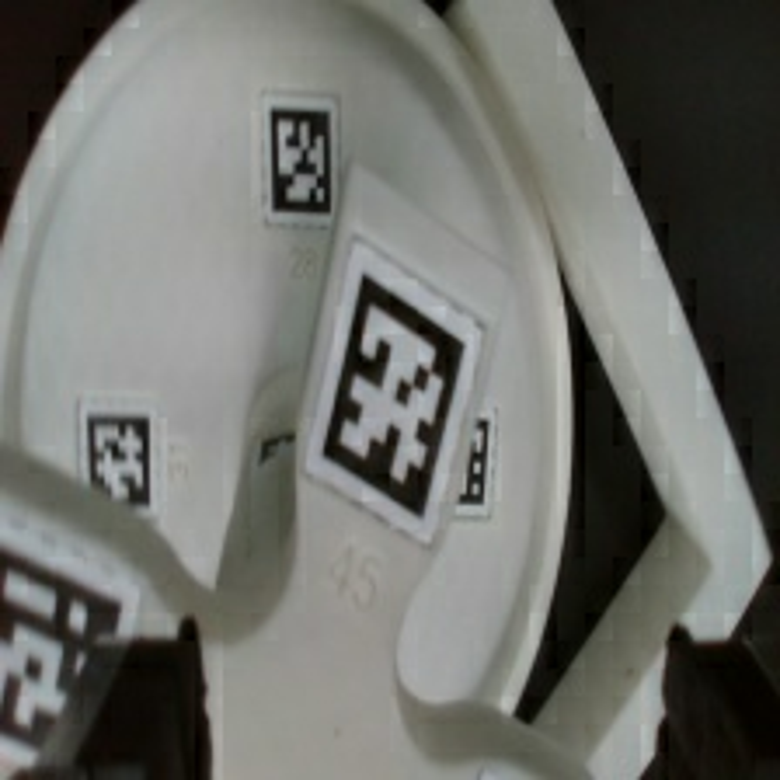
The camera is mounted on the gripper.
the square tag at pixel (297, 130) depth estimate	0.191m
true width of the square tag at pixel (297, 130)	0.024m
